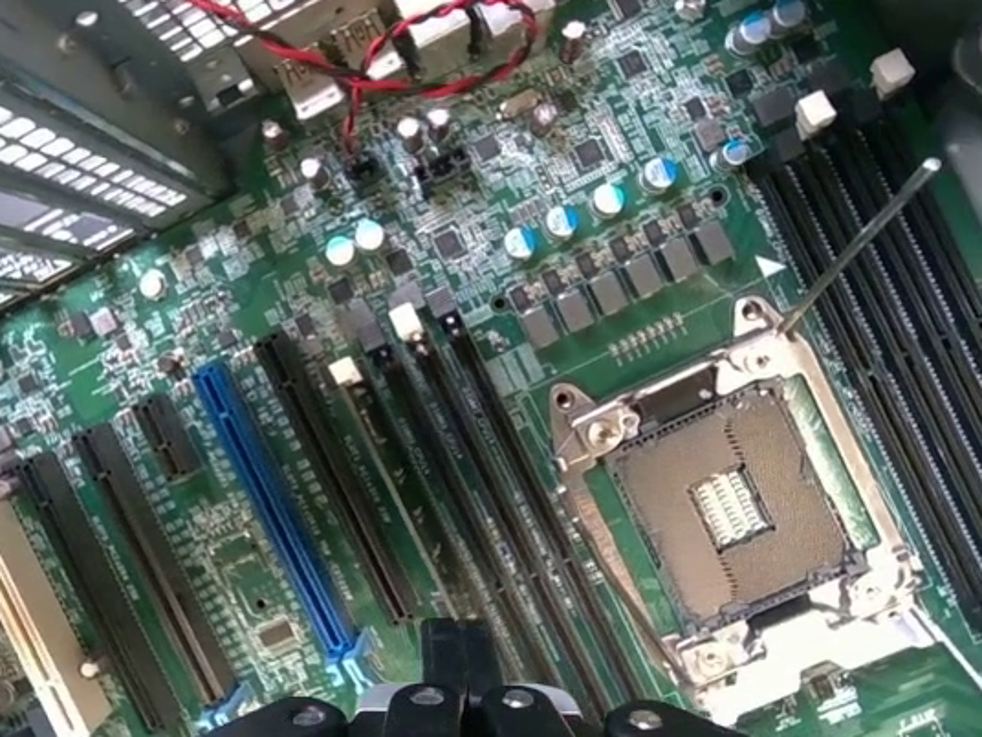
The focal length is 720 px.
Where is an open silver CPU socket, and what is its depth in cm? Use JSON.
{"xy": [730, 508], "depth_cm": 20.2}
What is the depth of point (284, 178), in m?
0.210
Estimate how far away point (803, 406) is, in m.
0.198
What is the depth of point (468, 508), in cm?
20.5
